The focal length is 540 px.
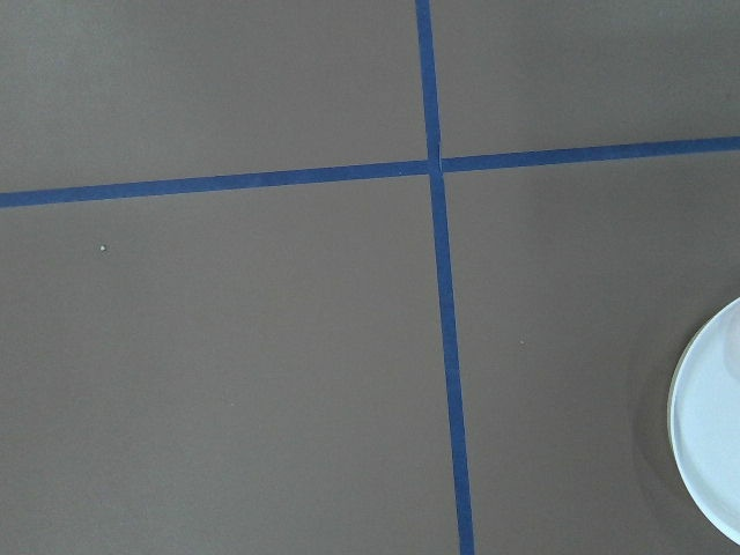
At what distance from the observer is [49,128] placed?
14.65 inches

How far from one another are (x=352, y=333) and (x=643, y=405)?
0.671 feet

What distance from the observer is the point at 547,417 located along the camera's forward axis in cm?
36.6

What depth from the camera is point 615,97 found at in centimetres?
37.0

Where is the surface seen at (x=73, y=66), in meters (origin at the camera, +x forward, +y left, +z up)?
(0.373, 0.207, 0.149)

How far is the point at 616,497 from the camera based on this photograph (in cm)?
36.5

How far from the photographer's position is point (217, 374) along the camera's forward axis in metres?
0.368

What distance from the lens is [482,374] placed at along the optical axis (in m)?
0.367

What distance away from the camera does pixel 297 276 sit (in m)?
0.369

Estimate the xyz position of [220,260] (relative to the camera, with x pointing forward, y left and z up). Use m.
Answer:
(0.370, 0.103, 0.014)

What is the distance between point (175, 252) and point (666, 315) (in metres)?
0.339

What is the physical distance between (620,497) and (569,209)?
7.84 inches

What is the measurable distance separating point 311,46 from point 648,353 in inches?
12.30

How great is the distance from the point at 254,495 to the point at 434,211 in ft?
0.753

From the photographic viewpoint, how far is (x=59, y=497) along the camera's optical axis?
1.205 ft

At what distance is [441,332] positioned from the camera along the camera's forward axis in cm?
36.7

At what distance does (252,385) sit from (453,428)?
140 millimetres

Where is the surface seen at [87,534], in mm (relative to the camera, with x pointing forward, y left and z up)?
(366, 194, -174)
